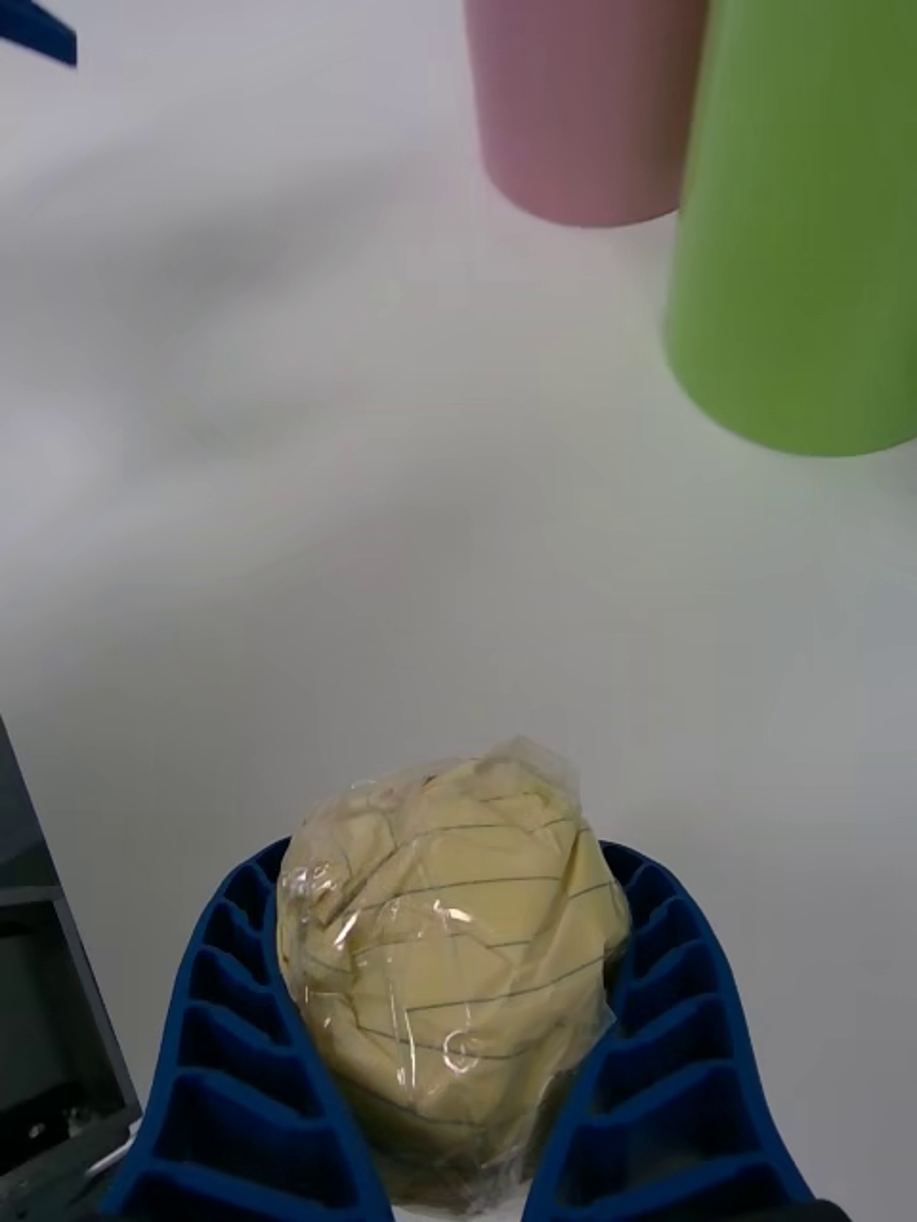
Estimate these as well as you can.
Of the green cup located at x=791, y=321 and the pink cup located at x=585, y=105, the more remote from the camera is the pink cup.
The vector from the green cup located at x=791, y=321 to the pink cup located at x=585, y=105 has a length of 0.166 meters.
